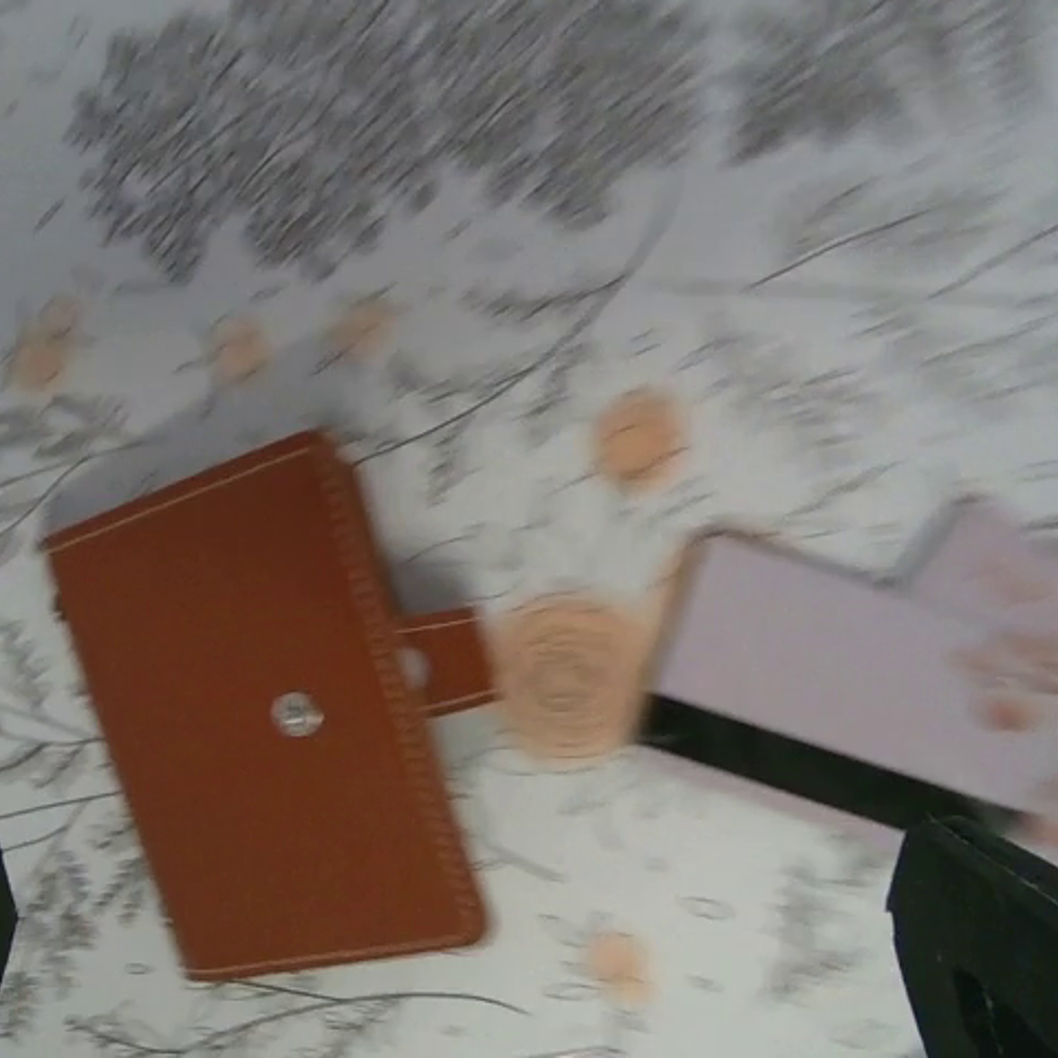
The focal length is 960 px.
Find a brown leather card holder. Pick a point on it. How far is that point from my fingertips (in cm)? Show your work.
Where the fingertips would meet: at (454, 871), depth ≈ 9.5 cm
Brown leather card holder: at (265, 682), depth ≈ 19.2 cm
Forward = object depth − fingertip depth = 19.2 − 9.5 = 9.7 cm
Right of the fingertips ≈ -3.6 cm
Down from the fingertips ≈ -0.3 cm
Total distance = √(forward² + right² + down²) = √(9.7² + (-3.6)² + (-0.3)²) = 10.4 cm
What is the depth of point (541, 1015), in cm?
22.0
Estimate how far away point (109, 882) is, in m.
0.226
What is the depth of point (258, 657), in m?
0.191
